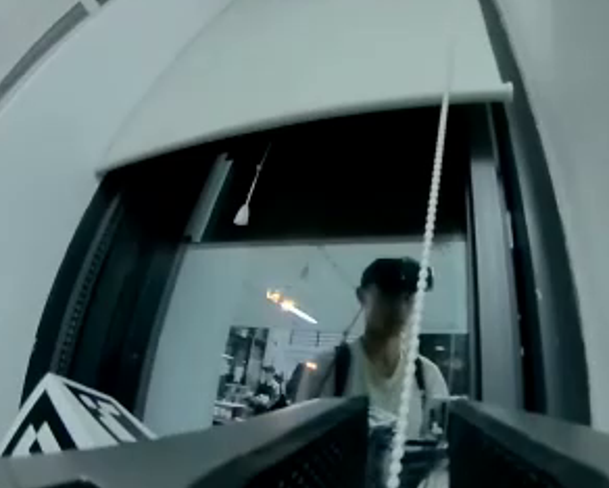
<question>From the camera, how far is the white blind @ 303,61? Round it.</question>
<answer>0.50 m</answer>
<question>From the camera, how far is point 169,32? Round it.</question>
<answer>0.74 m</answer>
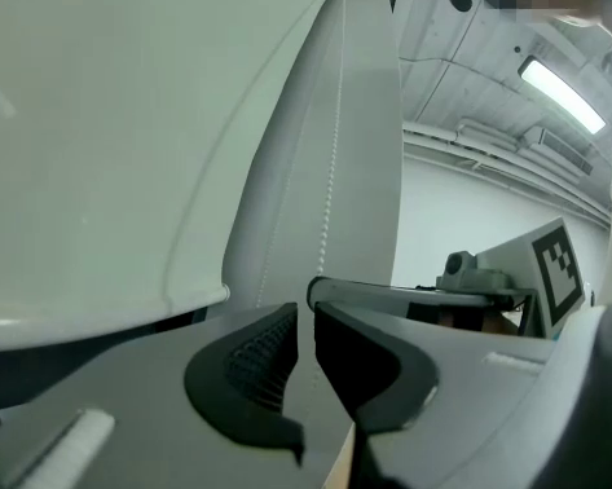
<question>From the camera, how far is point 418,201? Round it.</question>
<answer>1.91 m</answer>
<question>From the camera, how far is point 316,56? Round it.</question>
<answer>0.30 m</answer>
